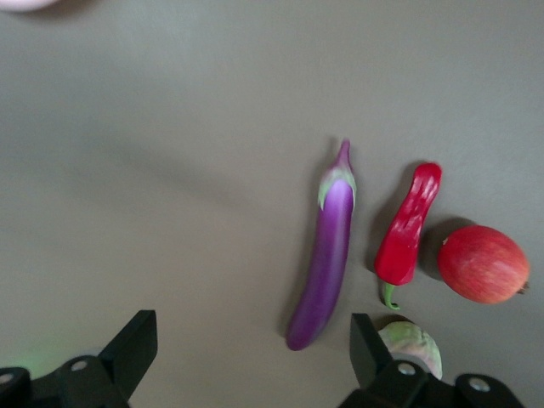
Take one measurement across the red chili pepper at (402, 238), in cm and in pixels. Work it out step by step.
True size ≈ 16.3 cm
Endpoints: (384, 301), (425, 163)
Size in the image = √((425 − 384)² + (301 − 163)²) = 144 px
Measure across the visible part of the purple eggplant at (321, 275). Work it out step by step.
True size ≈ 22.7 cm
Endpoints: (305, 347), (349, 152)
Size in the image = √((349 − 305)² + (347 − 152)²) = 200 px
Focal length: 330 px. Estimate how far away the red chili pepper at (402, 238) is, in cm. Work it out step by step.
Distance = focal length × true size / size in the image = 330 × 16.3 / 144 = 37.4 cm
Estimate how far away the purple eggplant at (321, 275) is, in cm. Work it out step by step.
Distance = focal length × true size / size in the image = 330 × 22.7 / 200 = 37.5 cm
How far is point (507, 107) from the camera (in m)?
0.331
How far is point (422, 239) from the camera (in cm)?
37.5
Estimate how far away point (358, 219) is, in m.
0.376
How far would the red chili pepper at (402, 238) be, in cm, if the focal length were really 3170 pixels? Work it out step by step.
Distance = focal length × true size / size in the image = 3170 × 16.3 / 144 = 358.8 cm
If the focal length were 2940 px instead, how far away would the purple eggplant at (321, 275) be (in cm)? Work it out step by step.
Distance = focal length × true size / size in the image = 2940 × 22.7 / 200 = 333.7 cm
